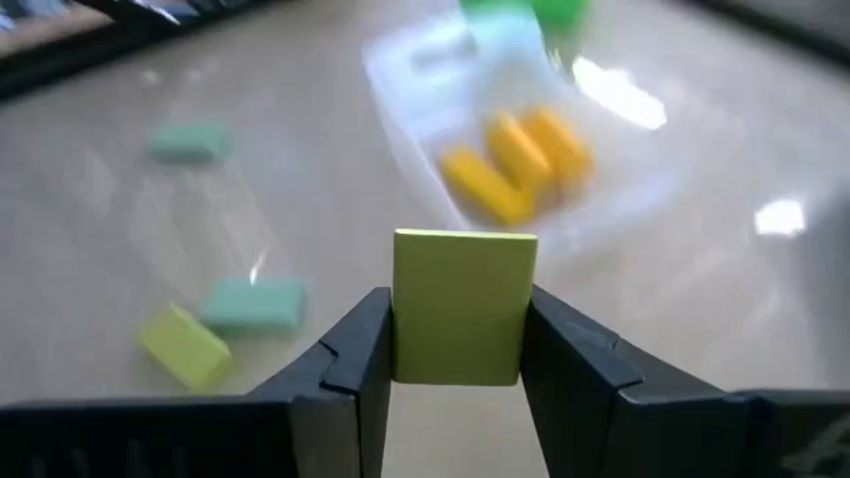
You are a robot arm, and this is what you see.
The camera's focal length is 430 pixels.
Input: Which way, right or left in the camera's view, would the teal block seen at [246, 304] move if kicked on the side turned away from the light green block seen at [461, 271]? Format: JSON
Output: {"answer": "right"}
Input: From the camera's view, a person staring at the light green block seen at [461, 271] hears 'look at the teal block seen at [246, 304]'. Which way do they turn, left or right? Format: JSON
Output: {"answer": "left"}
